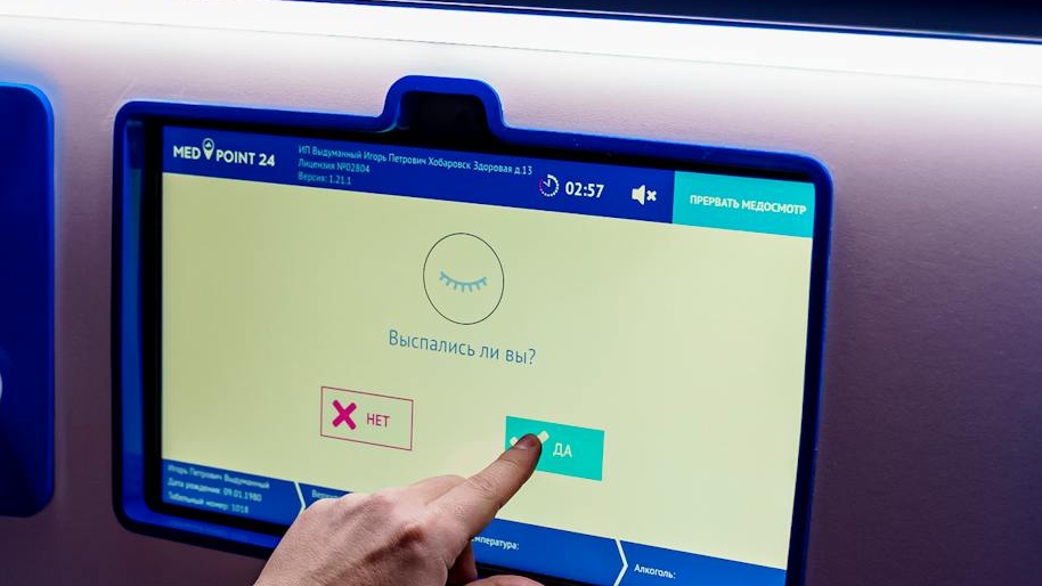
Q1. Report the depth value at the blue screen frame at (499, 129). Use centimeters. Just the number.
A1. 97.7

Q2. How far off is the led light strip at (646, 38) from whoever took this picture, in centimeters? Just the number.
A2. 94.4

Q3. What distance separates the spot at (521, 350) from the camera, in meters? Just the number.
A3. 0.993

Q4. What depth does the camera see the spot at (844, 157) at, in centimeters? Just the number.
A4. 93.2

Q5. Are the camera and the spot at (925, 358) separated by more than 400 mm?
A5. Yes

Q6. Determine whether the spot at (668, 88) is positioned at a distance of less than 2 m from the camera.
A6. Yes

